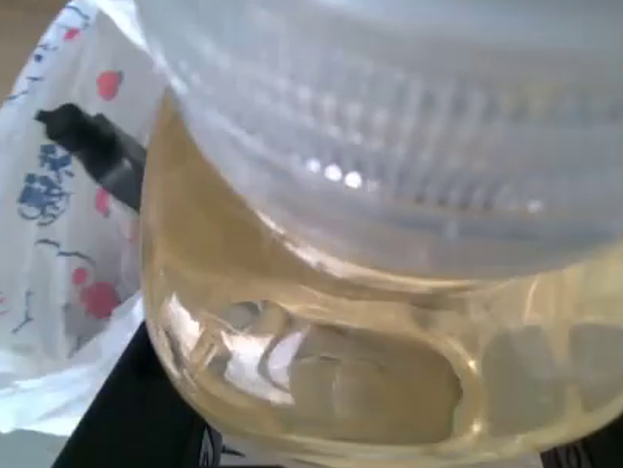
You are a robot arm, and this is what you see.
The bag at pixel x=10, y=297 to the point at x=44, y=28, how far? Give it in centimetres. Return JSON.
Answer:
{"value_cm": 41.6}
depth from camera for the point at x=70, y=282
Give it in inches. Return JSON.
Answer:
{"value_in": 18.4}
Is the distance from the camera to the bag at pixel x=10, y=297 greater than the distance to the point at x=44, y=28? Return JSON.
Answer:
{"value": false}
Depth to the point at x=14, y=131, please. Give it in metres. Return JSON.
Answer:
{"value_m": 0.420}
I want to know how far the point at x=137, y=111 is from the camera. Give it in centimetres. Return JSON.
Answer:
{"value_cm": 46.3}
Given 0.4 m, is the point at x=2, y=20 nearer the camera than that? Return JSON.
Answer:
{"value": false}
